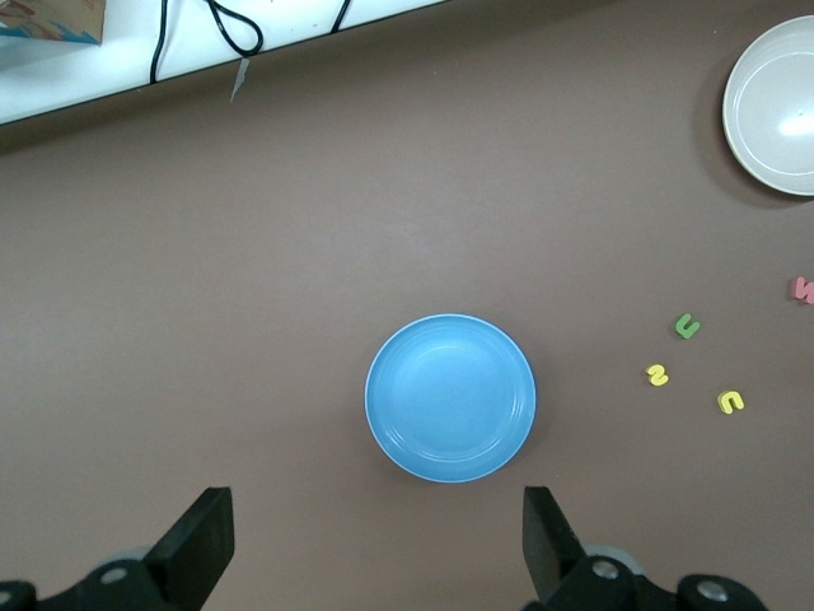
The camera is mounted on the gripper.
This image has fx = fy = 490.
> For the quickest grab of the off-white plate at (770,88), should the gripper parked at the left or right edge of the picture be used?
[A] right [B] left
A
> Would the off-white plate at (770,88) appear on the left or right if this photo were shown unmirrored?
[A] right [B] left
A
